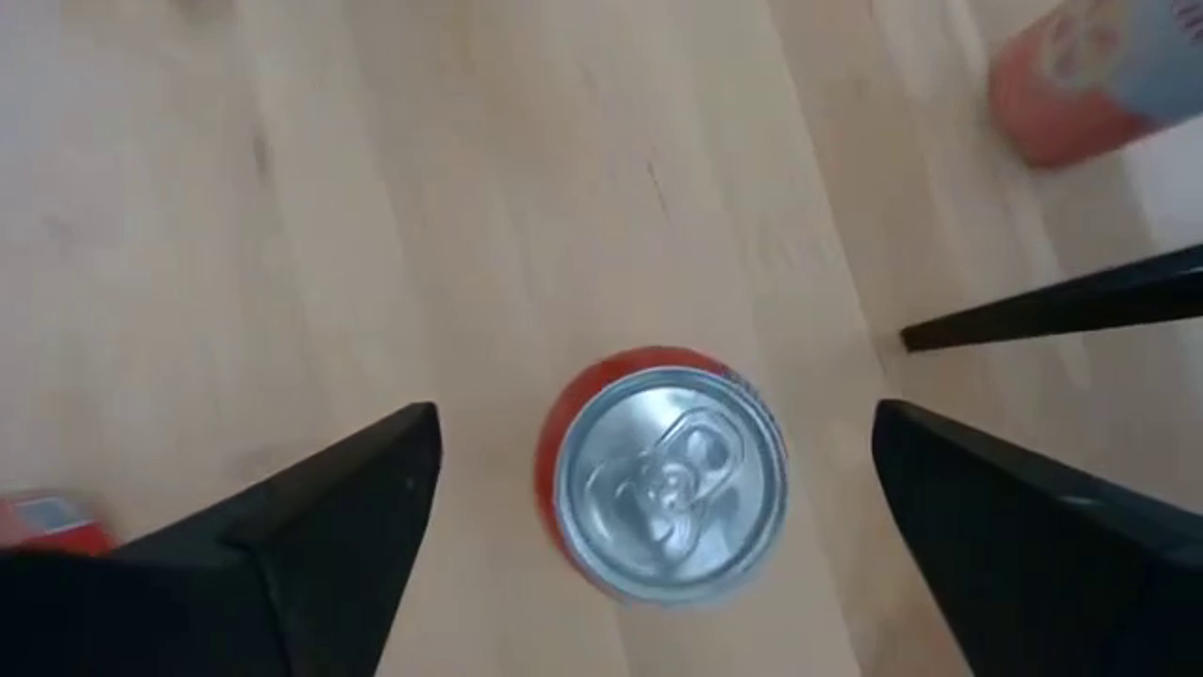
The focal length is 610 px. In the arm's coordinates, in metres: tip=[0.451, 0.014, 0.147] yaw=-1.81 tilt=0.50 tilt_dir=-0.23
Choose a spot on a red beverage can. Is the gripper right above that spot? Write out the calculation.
Red beverage can: pixel (671, 476)
Where the gripper would land: (648, 439)
Gap right in the picture ~ 0.005 m
Gap up in the picture ~ -0.008 m
Picture right, in the arm's axes = (cos(yaw), sin(yaw)) = (cos(-1.81), sin(-1.81)) = (-0.237, -0.972)
Picture up, in the arm's axes = (-sin(yaw), cos(yaw)) = (0.972, -0.237)
Move = gap right * picture right + gap up * picture up = 0.005 * (-0.237, -0.972) + (-0.008) * (0.972, -0.237) = (-0.009, -0.003) m
Goal = tip + move = (0.451, 0.014) + (-0.009, -0.003) = (0.442, 0.011) m
Length of the move = sqrt((-0.009)**2 + (-0.003)**2) = 0.009 m
Lined up (within 0.02 m)? 0.009 < 0.02, so yes
